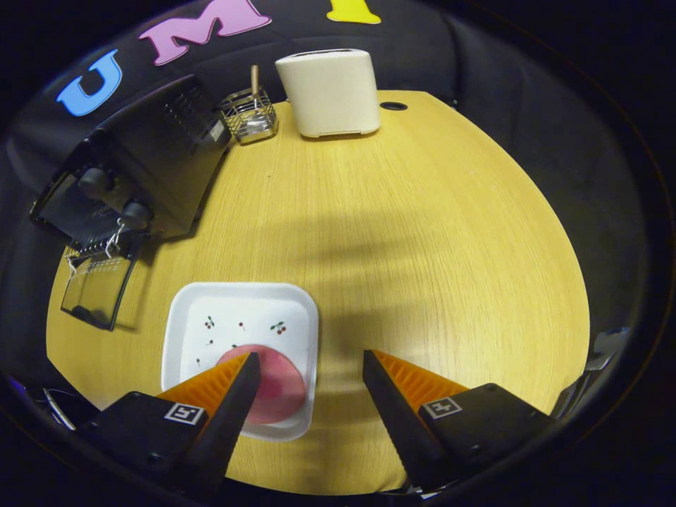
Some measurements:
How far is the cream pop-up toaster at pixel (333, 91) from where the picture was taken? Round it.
21 centimeters
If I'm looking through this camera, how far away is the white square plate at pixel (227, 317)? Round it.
19 centimeters
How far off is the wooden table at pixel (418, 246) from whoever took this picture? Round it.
21 centimeters
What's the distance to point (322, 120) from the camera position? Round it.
27 centimeters
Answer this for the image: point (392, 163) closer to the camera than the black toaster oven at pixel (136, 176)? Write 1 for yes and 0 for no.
0
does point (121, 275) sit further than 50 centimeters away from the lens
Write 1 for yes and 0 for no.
0
